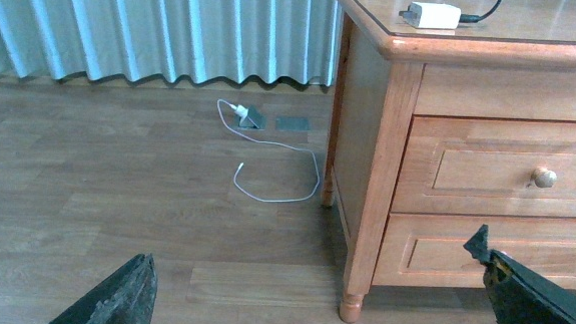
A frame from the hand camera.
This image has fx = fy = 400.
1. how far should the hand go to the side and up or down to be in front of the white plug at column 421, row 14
15.2 centimetres right / 1.5 centimetres up
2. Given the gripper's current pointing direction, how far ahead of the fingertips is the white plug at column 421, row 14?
39.9 centimetres
